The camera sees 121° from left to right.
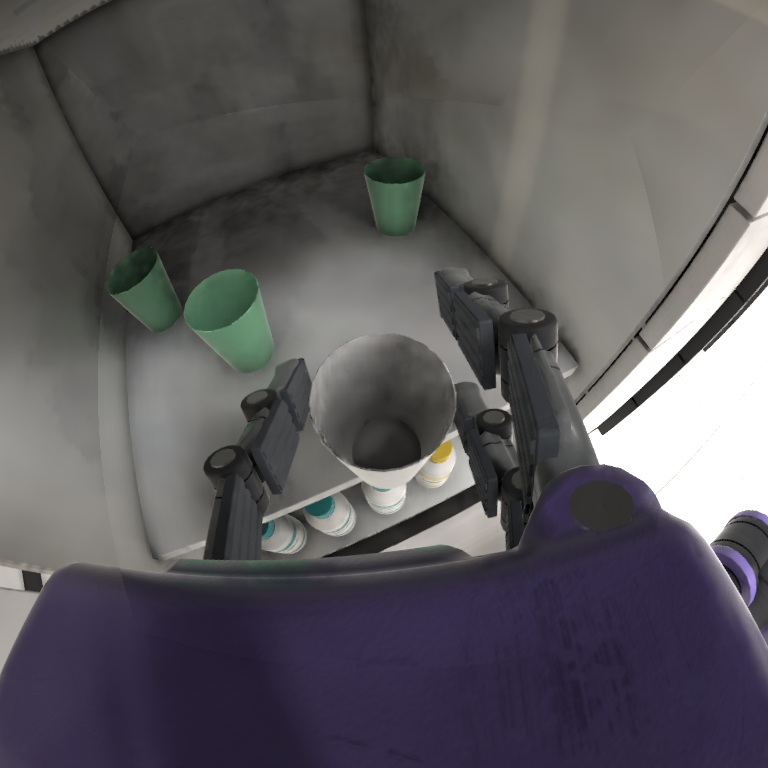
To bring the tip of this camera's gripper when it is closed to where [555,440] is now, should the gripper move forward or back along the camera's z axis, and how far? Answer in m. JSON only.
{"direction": "back", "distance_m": 0.100}

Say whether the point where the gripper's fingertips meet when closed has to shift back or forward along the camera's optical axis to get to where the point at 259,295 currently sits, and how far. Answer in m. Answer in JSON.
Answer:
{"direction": "forward", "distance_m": 0.127}

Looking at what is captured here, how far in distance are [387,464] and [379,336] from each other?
0.09 m

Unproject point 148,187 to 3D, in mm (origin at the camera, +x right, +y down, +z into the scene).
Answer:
(-351, -293, 409)

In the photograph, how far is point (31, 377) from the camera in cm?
17.5

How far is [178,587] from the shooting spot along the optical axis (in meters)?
0.03

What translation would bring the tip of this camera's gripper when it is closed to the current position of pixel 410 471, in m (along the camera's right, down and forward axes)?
(0.015, 0.039, 0.014)

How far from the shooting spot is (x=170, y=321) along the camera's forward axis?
1.172 feet

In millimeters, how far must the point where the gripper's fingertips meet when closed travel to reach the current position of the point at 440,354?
192

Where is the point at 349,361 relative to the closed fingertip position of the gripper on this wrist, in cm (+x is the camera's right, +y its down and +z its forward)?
(-1.4, -1.2, 3.5)

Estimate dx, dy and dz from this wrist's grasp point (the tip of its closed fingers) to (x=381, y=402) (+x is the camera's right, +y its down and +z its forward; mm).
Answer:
(2, 11, 75)

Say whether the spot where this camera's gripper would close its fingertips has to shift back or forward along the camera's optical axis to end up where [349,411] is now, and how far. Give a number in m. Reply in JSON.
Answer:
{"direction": "forward", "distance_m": 0.063}

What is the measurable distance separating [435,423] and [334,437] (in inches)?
2.11

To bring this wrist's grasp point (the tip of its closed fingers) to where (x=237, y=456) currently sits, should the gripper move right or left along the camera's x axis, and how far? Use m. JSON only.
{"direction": "left", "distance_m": 0.040}

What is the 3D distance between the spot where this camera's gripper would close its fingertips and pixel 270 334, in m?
0.21

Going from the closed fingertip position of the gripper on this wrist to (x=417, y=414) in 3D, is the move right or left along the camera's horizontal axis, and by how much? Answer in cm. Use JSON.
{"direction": "right", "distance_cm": 2.3}

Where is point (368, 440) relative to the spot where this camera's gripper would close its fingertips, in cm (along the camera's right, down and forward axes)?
(-0.7, 3.6, 8.4)

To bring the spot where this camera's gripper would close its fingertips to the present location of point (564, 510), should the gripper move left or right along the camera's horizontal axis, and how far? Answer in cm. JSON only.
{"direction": "right", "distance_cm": 2.2}

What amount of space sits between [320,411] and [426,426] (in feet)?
0.22

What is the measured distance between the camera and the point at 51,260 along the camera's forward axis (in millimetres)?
227
